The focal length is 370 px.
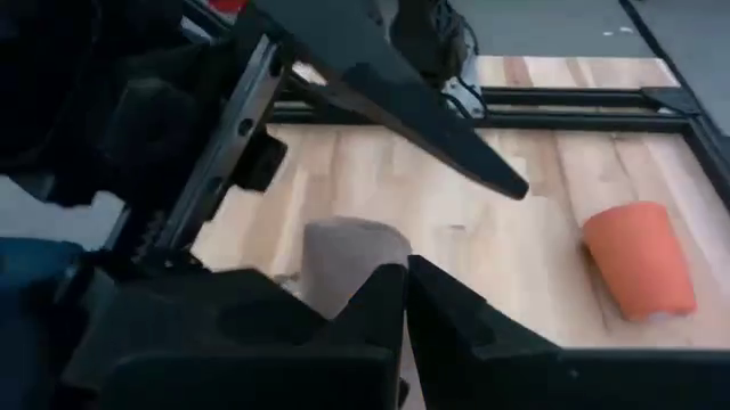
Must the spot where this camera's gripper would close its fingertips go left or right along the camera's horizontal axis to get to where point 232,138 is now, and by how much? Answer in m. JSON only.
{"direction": "left", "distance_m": 0.051}

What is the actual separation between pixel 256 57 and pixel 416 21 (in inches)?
13.88

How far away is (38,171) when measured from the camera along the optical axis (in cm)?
9.5

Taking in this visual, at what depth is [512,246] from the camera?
427mm

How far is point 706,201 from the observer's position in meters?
0.45

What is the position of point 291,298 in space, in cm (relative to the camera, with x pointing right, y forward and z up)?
(-2.5, 12.1, -3.0)

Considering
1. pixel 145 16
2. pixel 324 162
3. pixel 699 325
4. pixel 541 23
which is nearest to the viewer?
pixel 145 16

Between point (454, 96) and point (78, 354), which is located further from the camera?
point (454, 96)

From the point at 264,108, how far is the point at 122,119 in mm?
38

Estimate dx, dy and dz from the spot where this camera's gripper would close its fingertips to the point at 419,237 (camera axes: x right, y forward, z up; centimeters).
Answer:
(5.1, 33.1, -1.8)

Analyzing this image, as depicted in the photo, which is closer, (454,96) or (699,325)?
(699,325)

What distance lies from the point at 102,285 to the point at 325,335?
73 millimetres

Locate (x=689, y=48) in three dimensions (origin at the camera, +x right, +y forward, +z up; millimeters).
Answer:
(1776, 2019, 875)

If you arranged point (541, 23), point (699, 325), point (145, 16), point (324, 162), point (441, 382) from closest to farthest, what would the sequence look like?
point (441, 382), point (145, 16), point (699, 325), point (324, 162), point (541, 23)

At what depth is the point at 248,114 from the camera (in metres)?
0.11

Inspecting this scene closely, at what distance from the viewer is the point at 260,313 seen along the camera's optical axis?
10.2cm

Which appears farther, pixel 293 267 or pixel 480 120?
pixel 480 120

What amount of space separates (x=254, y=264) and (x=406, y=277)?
1.218ft

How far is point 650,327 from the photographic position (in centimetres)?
36.8

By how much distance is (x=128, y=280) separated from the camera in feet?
0.32

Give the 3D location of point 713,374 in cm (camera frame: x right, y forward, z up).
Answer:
(3.2, 3.4, -1.6)

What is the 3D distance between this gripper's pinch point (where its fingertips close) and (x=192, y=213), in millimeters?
66

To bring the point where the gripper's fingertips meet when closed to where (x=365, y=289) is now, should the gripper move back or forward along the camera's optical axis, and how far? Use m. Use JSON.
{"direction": "back", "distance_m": 0.030}

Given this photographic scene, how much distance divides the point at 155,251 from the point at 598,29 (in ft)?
8.76

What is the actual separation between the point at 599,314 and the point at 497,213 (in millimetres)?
151

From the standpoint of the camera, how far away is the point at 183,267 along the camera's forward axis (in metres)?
0.11

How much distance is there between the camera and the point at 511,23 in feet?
7.19
